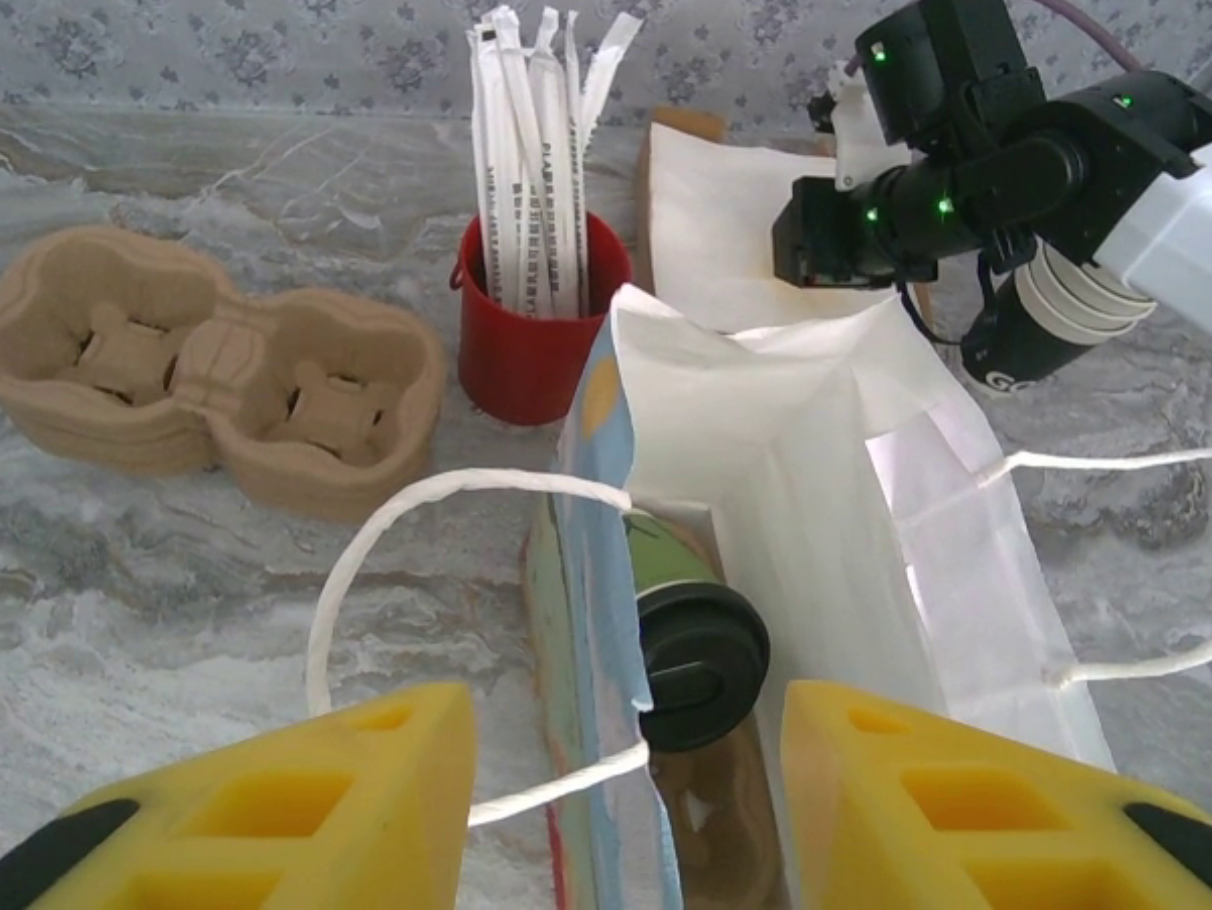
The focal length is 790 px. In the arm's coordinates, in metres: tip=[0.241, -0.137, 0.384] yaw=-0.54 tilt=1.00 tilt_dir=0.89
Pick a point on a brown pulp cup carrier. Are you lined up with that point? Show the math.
Brown pulp cup carrier: pixel (115, 344)
Where the gripper would land if lowered straight down: (472, 854)
Offset right in the image ≈ -0.216 m
Offset up in the image ≈ 0.232 m
Image right, in the arm's axes = (cos(yaw), sin(yaw)) = (cos(-0.54), sin(-0.54)) = (0.858, -0.514)
Image up, in the arm's axes = (-sin(yaw), cos(yaw)) = (0.514, 0.858)
Move = offset right * image right + offset up * image up = -0.216 * (0.858, -0.514) + 0.232 * (0.514, 0.858) = (-0.066, 0.310) m
Goal = tip + move = (0.241, -0.137) + (-0.066, 0.310) = (0.175, 0.173) m
Distance to move = sqrt((-0.066)^2 + 0.310^2) = 0.317 m
Lined up (within 0.02 m)? 0.317 >= 0.02, so no
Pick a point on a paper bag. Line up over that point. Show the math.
Paper bag: pixel (829, 446)
Where the gripper would land if lowered straight down: (472, 854)
Offset right in the image ≈ 0.124 m
Offset up in the image ≈ 0.147 m
Image right, in the arm's axes = (cos(yaw), sin(yaw)) = (cos(-0.54), sin(-0.54)) = (0.858, -0.514)
Image up, in the arm's axes = (-sin(yaw), cos(yaw)) = (0.514, 0.858)
Move = offset right * image right + offset up * image up = 0.124 * (0.858, -0.514) + 0.147 * (0.514, 0.858) = (0.182, 0.062) m
Goal = tip + move = (0.241, -0.137) + (0.182, 0.062) = (0.423, -0.075) m
Distance to move = sqrt(0.182^2 + 0.062^2) = 0.192 m
Already lined up (within 0.02 m)? 0.192 >= 0.02, so no
